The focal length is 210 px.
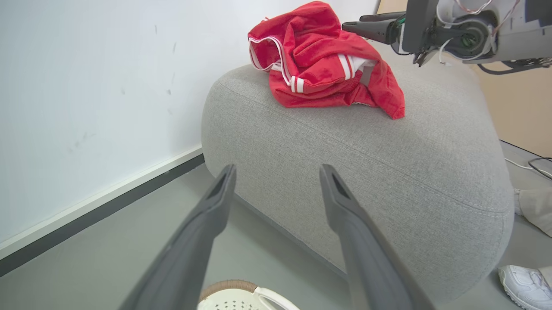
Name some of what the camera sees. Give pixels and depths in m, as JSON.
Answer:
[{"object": "wall", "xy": [86, 86], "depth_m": 0.343}, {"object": "clothing", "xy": [319, 65], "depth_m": 0.291}, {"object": "seat", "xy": [367, 172], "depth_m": 0.284}]

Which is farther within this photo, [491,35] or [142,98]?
[142,98]

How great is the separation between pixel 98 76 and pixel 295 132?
361 mm

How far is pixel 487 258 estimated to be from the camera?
0.808 feet

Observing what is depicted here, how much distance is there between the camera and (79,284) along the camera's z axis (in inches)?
14.15

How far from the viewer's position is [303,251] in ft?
1.605

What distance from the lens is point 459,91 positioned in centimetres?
44.7

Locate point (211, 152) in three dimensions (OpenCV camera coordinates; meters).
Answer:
(-0.138, -0.025, 0.437)

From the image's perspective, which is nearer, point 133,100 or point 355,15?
point 133,100

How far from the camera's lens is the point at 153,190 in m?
0.548

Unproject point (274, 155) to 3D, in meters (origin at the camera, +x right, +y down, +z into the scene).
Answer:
(-0.006, -0.014, 0.344)

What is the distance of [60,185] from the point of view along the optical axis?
0.372 meters

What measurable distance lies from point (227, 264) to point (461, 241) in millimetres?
406

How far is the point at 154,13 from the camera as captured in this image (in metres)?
0.374

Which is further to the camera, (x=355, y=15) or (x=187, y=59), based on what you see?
(x=355, y=15)

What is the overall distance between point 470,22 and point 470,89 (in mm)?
367

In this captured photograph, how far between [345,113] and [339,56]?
3.21 inches

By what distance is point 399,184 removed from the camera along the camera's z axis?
269mm
